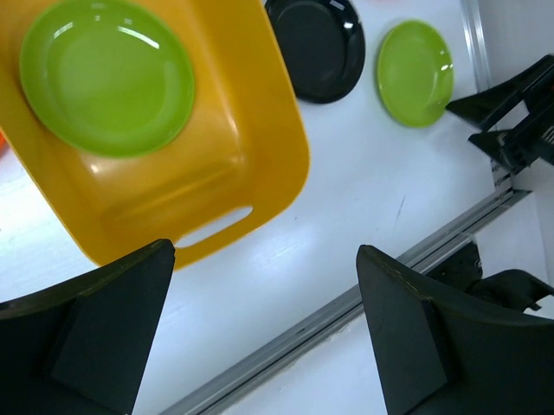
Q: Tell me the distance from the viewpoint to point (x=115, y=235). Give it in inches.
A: 12.9 inches
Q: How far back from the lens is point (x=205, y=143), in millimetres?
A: 382 millimetres
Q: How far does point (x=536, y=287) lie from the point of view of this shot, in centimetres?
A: 45.3 centimetres
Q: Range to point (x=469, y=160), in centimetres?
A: 58.3 centimetres
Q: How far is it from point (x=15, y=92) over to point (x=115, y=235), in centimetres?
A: 14.5 centimetres
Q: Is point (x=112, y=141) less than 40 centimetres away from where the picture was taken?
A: yes
